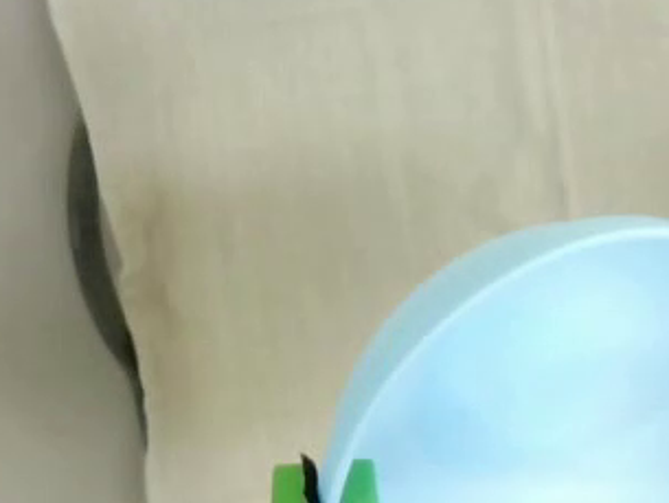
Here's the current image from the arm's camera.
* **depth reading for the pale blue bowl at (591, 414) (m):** 0.162
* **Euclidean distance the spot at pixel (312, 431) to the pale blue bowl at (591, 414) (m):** 0.177
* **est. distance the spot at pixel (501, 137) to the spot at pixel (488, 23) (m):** 0.046
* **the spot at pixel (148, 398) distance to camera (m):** 0.313
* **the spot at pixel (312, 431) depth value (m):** 0.323
